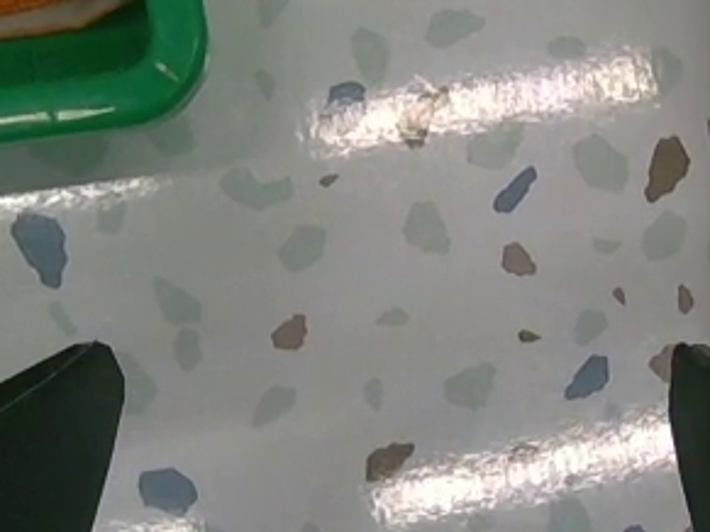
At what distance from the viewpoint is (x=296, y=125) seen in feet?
0.87

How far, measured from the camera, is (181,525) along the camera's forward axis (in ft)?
0.87

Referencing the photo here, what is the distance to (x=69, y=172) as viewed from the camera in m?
0.26

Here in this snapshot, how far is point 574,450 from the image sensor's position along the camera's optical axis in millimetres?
272

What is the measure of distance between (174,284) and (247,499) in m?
0.06

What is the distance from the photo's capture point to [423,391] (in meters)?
0.27

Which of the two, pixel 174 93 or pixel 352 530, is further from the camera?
pixel 352 530

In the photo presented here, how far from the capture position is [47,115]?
0.20 m

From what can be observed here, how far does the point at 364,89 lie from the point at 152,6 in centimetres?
8.0

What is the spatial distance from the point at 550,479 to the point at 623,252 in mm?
68

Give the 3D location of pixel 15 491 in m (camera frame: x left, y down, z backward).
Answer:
(0.040, 0.026, -0.117)

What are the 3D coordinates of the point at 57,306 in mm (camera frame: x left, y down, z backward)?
(78, 10, -262)

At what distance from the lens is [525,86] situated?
0.27m

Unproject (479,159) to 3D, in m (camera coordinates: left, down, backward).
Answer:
(-0.036, -0.030, -0.268)

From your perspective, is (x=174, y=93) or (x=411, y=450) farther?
(x=411, y=450)

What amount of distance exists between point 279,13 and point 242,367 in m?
0.10

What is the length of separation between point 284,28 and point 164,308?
0.08m

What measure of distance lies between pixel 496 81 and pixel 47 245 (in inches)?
5.15

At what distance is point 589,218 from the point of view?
271 mm

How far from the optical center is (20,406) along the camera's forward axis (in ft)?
0.39

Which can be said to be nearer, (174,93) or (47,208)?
(174,93)
